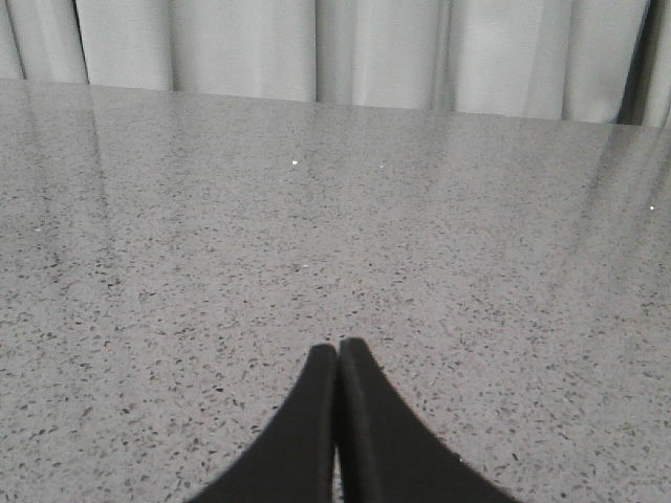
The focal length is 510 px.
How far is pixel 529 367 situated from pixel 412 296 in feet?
0.22

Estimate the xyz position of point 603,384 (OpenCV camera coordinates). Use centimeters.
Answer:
(11.1, 6.0, 21.8)

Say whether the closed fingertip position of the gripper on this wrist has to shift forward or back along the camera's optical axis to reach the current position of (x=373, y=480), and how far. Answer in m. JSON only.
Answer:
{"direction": "back", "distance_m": 0.053}

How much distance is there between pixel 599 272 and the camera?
11.82 inches

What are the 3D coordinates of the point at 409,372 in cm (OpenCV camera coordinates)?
(2.9, 5.6, 21.7)

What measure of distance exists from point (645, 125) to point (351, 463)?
65.6 cm

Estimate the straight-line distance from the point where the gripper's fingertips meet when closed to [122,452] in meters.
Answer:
0.10

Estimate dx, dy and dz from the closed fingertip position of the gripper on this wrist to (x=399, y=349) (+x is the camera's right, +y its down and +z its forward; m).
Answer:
(0.026, 0.017, 0.112)

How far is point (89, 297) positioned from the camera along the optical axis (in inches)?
9.79

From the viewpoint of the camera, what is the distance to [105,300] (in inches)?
9.72

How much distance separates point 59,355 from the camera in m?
0.21

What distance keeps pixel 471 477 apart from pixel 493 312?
0.20 meters

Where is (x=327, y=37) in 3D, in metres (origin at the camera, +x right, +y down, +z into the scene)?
(-0.013, -0.230, 0.582)

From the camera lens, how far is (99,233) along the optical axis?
304 mm

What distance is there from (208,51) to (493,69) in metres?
0.33

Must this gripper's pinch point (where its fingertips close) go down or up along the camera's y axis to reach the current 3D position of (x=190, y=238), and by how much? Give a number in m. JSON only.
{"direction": "up", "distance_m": 0.033}

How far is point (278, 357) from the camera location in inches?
8.64

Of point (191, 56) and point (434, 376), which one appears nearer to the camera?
point (434, 376)

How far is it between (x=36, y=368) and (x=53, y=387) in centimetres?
1.5

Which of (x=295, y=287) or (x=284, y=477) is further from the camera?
(x=295, y=287)

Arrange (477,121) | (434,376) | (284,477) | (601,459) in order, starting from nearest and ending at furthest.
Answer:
(284,477)
(601,459)
(434,376)
(477,121)

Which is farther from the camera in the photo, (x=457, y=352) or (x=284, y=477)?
(x=457, y=352)

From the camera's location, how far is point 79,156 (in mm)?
406

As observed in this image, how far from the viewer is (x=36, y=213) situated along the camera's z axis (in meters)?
0.32

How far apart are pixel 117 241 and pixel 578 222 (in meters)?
0.30

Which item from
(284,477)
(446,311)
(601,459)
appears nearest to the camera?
(284,477)

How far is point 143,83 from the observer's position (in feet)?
2.00
